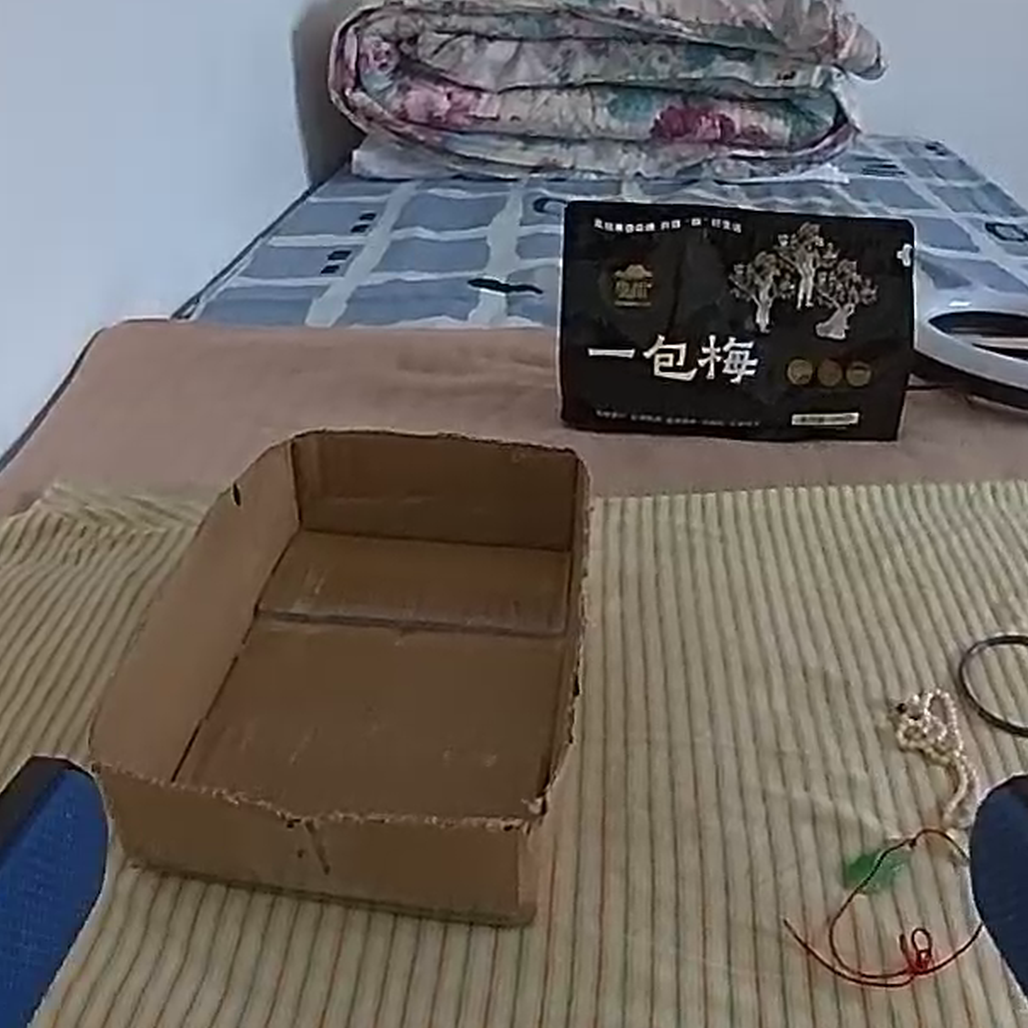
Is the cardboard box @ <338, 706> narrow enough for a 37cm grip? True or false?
True.

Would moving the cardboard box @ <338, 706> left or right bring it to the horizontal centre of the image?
Right.

